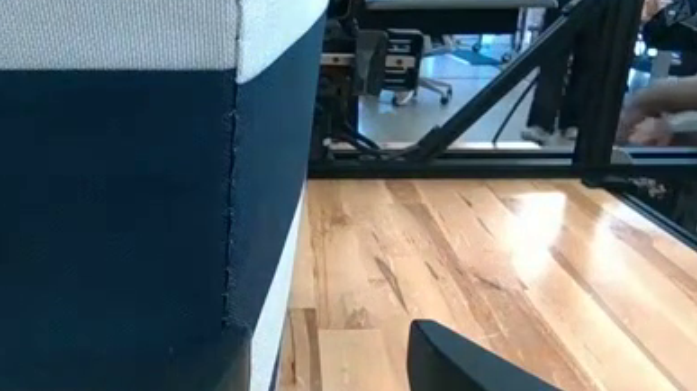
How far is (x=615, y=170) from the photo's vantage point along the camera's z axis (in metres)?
0.746

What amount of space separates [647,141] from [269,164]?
763 mm

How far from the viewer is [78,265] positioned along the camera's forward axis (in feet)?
0.316

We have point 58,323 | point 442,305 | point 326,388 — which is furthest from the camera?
point 442,305

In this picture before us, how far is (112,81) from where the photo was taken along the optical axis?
0.088 metres

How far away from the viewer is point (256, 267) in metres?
0.115

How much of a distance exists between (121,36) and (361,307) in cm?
35.4

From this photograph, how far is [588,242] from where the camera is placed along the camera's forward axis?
0.552 meters

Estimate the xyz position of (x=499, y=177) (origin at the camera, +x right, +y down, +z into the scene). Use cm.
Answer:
(18.0, -2.0, 73.4)

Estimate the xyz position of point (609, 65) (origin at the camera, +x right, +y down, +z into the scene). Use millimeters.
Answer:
(301, -149, 729)

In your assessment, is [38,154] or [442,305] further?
[442,305]

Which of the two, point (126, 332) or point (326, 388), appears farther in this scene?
point (326, 388)

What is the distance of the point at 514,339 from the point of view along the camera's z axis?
0.399 metres

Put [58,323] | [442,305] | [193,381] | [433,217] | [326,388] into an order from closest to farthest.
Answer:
[193,381]
[58,323]
[326,388]
[442,305]
[433,217]

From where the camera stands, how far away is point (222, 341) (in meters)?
0.088

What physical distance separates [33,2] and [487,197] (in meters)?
0.599

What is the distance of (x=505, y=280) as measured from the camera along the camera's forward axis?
0.473 metres

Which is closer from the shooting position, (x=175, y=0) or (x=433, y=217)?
(x=175, y=0)

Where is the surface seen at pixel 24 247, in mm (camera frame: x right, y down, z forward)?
(-56, 9, 94)

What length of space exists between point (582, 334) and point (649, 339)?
4.3 centimetres

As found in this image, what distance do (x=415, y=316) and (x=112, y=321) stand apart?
341 millimetres

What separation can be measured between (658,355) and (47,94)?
1.350 ft

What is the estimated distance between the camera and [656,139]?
0.773 meters
